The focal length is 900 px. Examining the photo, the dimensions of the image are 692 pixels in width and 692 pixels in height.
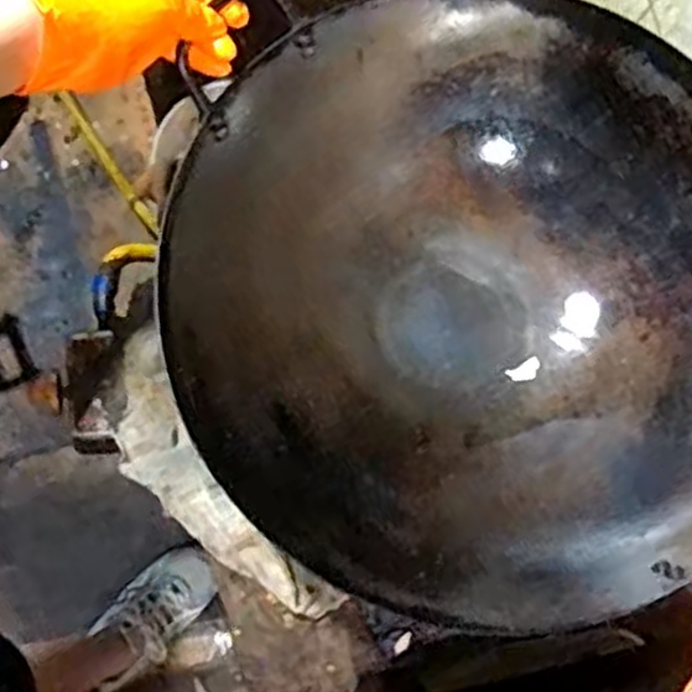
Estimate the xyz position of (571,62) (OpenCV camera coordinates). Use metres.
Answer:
(0.176, -0.223, 0.708)

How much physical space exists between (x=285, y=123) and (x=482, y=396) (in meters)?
0.269

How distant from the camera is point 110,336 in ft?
2.513

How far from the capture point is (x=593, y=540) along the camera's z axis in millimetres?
622

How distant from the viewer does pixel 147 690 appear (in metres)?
1.370

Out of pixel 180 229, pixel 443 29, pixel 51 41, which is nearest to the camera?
pixel 51 41

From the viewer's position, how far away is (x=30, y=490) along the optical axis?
1422 millimetres

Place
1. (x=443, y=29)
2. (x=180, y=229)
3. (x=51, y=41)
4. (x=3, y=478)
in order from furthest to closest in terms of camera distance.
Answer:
(x=3, y=478)
(x=443, y=29)
(x=180, y=229)
(x=51, y=41)

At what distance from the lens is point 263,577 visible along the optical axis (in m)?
0.717

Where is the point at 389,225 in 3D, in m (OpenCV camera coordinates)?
(0.035, -0.099, 0.735)

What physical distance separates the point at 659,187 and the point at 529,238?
107mm

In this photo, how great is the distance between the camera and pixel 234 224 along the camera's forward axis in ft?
2.104

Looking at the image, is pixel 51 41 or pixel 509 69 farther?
pixel 509 69

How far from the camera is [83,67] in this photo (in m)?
0.507

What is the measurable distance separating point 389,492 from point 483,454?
86 millimetres

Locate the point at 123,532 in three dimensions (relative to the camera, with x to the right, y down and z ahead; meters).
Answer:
(-0.380, 0.317, 1.514)

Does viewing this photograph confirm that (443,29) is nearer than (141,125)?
Yes

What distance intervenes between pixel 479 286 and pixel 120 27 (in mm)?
374

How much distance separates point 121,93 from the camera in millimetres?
1470

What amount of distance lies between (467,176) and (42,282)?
924 millimetres

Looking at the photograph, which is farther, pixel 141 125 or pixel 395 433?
pixel 141 125

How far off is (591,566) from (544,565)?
0.098ft

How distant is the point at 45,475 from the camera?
142.2cm
